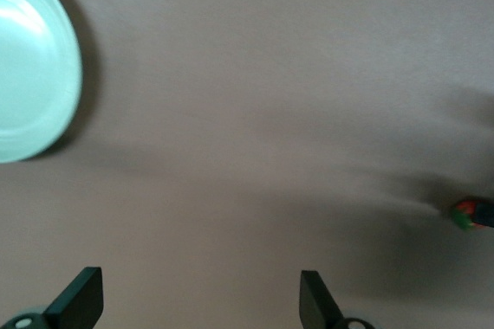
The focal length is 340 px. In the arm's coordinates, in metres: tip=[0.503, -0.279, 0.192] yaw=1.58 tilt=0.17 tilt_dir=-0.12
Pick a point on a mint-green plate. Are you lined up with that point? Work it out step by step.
Mint-green plate: pixel (13, 59)
Going straight down, the gripper lands at: (217, 172)
Gap right in the picture ~ -0.194 m
Gap up in the picture ~ 0.120 m
Picture right, in the arm's axes = (cos(yaw), sin(yaw)) = (cos(1.58), sin(1.58)) = (-0.009, 1.000)
Picture up, in the arm's axes = (-sin(yaw), cos(yaw)) = (-1.000, -0.009)
Move = gap right * picture right + gap up * picture up = -0.194 * (-0.009, 1.000) + 0.120 * (-1.000, -0.009) = (-0.118, -0.195) m
Target = tip + move = (0.503, -0.279) + (-0.118, -0.195) = (0.385, -0.474) m
Distance to move = sqrt((-0.118)**2 + (-0.195)**2) = 0.228 m
Lined up (within 0.02 m)? 0.228 >= 0.02, so no
